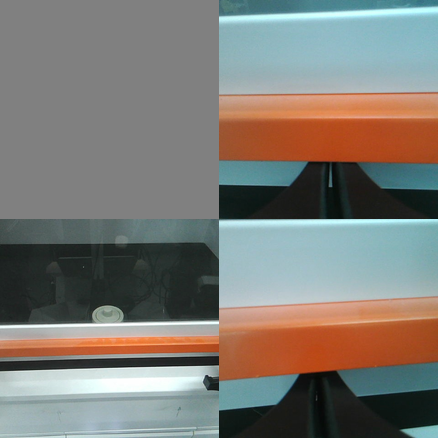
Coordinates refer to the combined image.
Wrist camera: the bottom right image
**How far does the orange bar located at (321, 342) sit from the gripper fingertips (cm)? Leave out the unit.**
3.8

